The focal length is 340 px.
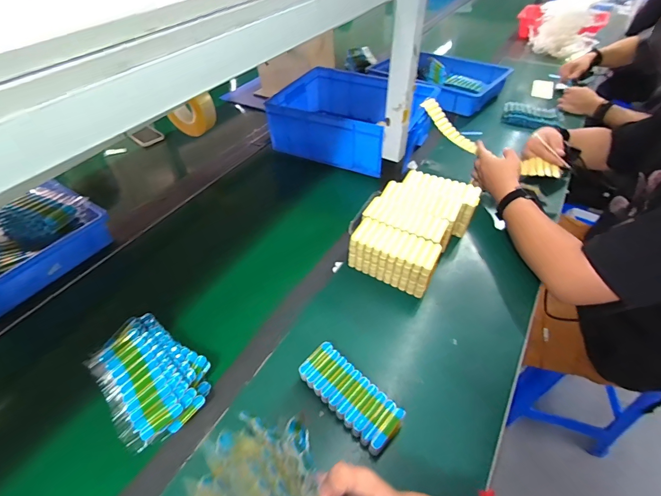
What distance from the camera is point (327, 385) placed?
51.0 cm

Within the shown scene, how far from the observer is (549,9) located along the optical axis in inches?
61.19

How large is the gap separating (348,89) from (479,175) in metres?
0.518

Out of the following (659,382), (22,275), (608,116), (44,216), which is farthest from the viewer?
(608,116)

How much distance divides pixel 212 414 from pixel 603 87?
99.64 inches

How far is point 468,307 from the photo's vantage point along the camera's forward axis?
0.645m

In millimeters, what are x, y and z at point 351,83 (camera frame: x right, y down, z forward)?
(66, -520, 1066)

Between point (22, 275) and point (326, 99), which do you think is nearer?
point (22, 275)

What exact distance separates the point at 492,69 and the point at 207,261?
1.304 metres

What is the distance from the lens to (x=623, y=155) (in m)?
0.916

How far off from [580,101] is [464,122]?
0.380 m

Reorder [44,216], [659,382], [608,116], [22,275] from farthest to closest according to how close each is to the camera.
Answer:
1. [608,116]
2. [659,382]
3. [44,216]
4. [22,275]

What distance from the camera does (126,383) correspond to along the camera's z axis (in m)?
0.499

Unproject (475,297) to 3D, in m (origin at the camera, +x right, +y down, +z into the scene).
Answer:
(0.271, 0.092, 0.656)

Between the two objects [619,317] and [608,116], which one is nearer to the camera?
[619,317]

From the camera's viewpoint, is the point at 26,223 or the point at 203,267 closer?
the point at 26,223

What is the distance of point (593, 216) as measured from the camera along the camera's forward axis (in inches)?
55.44

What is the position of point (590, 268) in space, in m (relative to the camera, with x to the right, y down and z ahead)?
(0.425, 0.032, 0.579)

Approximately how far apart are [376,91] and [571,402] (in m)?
1.262

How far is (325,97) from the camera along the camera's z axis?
3.686 feet

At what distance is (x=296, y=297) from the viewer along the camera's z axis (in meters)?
0.672

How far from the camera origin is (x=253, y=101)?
1316 millimetres

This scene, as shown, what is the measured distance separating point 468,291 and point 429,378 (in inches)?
7.32
